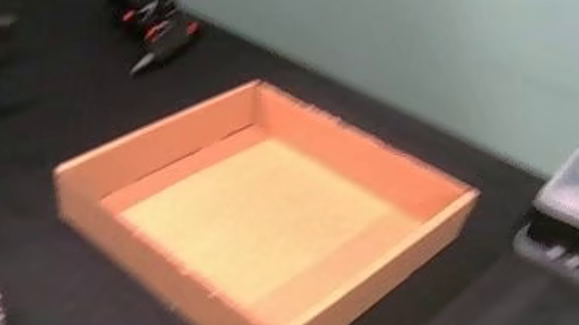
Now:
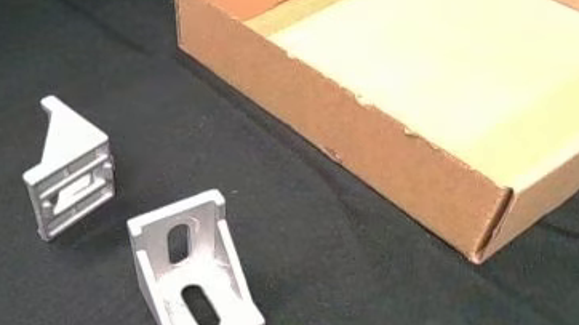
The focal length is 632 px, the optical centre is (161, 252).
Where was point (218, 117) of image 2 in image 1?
[88, 274]
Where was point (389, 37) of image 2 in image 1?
[221, 208]
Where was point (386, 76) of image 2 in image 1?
[216, 239]
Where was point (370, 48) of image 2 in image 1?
[206, 217]
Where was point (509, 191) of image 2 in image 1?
out of view
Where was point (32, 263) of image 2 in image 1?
out of view
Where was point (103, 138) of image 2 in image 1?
out of view
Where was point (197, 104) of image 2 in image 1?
[73, 263]
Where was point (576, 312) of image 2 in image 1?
out of view
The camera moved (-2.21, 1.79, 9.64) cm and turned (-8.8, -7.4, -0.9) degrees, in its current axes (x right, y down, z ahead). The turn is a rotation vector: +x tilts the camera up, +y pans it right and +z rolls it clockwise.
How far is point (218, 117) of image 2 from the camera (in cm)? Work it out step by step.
In image 1: (88, 274)
Lens distortion: small
With the camera's turn undone = (88, 274) rotated by (8.8, 7.4, 0.9) degrees = (170, 176)
Shift in y = 176 − 117 = 59 px
Pixels from centre = 176 − 252 = -76 px
Depth = (focal length × move down − pixels from centre × move ahead) / shift = (632 × 1.79 − (-76) × 9.64) / 59 = (1131.28 − (-732.64)) / 59 = 1863.92 / 59 = 31.6 cm
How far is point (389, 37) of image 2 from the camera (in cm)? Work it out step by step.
In image 1: (221, 208)
Lens distortion: small
With the camera's turn undone = (221, 208) rotated by (8.8, 7.4, 0.9) degrees = (309, 108)
Shift in x = 309 − 389 = -80 px
Pixels from centre = 309 − 161 = 148 px
Depth = (focal length × move right − pixels from centre × move ahead) / shift = (632 × (-2.21) − 148 × 9.64) / (-80) = (-1396.72 − 1426.72) / (-80) = -2823.44 / (-80) = 35.3 cm
